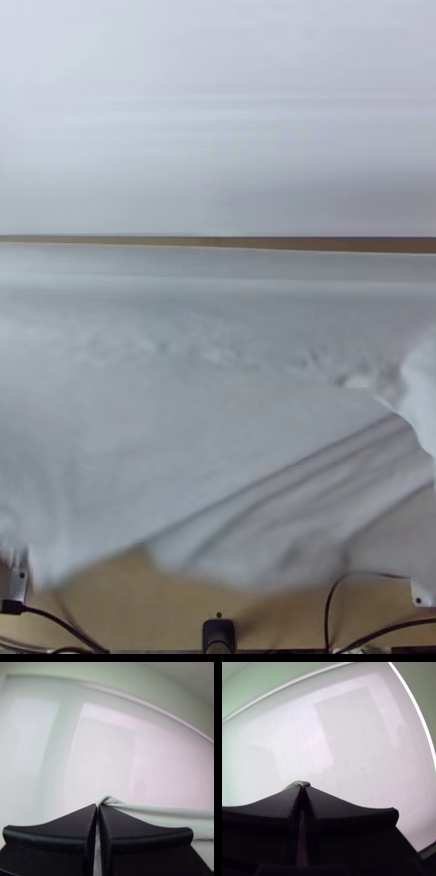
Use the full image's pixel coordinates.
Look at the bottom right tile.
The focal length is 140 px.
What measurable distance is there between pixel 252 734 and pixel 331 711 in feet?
1.615

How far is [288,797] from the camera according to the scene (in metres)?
0.068

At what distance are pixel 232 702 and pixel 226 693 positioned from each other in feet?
0.515

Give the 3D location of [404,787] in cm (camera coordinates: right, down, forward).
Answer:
(40.8, 10.9, 64.3)

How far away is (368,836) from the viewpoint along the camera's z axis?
1.67 inches

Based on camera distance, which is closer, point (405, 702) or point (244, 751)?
point (405, 702)

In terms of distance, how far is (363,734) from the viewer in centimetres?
65.0

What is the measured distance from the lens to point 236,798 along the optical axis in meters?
0.745

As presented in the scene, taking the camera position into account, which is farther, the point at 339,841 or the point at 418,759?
the point at 418,759

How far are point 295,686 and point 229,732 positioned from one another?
560 millimetres

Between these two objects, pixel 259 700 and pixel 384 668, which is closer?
pixel 384 668

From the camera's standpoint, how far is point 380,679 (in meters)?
0.619

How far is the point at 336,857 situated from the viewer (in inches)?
1.31

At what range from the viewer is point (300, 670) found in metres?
0.661

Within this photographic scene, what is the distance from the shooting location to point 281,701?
68.7cm

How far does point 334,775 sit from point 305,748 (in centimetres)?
20.1

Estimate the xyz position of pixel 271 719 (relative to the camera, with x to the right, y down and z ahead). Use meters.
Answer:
(-0.325, -0.286, 0.697)
